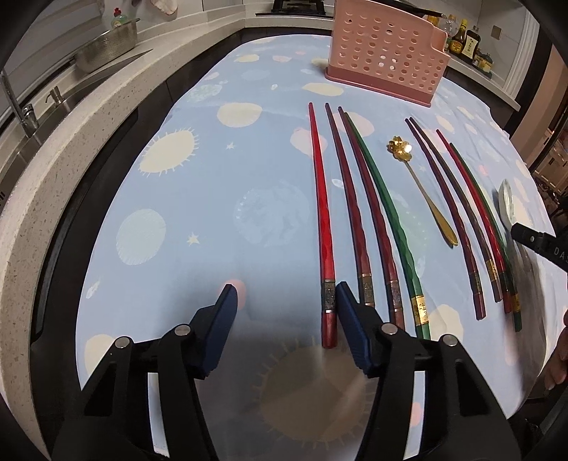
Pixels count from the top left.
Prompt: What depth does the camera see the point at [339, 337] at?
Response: around 11.1 cm

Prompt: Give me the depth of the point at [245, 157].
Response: around 17.6 cm

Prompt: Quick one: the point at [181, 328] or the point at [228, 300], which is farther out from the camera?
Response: the point at [228, 300]

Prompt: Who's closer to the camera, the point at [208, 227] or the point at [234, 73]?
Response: the point at [208, 227]

